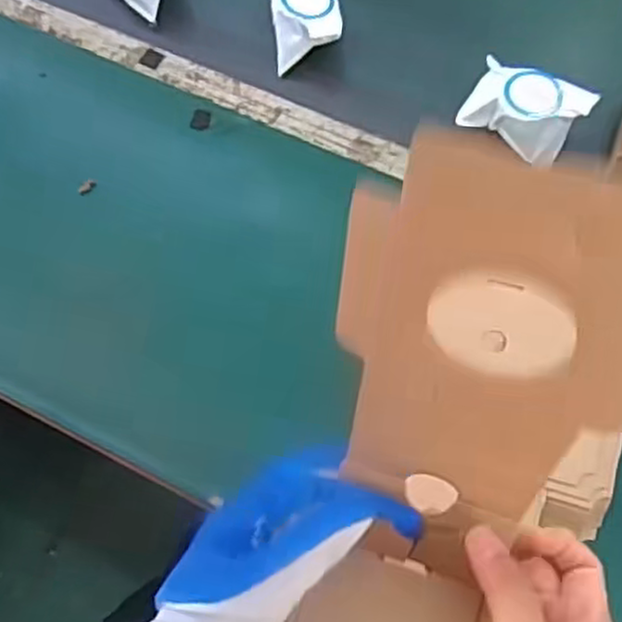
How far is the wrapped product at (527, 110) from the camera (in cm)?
69.1
